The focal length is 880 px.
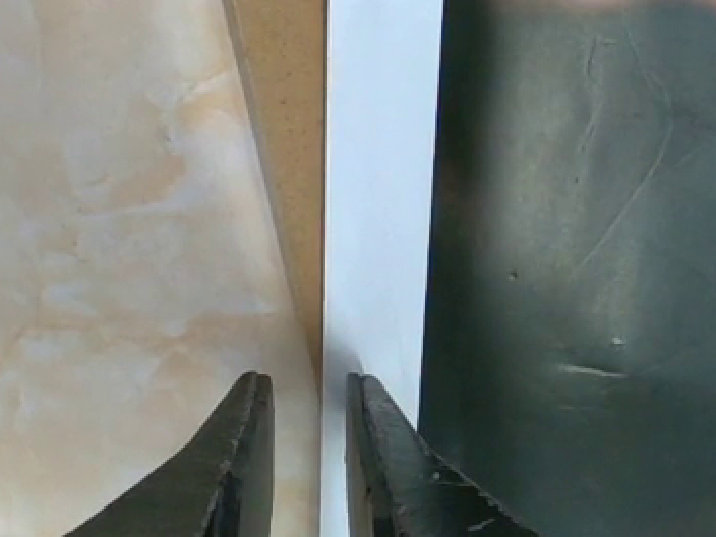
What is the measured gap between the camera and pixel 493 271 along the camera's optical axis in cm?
14.2

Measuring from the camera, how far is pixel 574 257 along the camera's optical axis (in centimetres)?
14.1

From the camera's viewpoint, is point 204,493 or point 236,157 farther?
point 236,157

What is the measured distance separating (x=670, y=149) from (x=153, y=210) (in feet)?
0.266

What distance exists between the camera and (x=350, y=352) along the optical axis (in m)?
0.149

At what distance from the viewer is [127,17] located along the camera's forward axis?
133mm

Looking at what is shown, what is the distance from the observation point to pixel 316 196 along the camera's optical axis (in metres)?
0.141

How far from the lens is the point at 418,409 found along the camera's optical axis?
15.1cm

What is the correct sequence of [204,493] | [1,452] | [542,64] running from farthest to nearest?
1. [1,452]
2. [542,64]
3. [204,493]

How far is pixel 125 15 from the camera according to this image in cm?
13.3

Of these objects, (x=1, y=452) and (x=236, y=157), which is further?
(x=1, y=452)

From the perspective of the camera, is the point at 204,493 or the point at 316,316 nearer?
the point at 204,493

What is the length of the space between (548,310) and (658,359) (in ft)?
0.065

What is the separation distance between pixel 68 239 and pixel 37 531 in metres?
0.062

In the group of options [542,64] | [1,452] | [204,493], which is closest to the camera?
[204,493]

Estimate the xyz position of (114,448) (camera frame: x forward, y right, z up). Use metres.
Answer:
(0.160, -0.045, -0.033)

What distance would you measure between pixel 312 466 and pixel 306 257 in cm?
4.0

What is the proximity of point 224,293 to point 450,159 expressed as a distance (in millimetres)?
44

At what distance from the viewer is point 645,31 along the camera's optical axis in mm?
128

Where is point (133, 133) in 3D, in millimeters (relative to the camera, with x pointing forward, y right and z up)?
(139, -36, 22)

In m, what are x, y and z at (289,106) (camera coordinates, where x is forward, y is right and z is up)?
(0.136, -0.011, 0.025)

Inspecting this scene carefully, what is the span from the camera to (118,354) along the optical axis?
0.503 ft

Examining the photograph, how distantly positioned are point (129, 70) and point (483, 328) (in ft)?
0.230
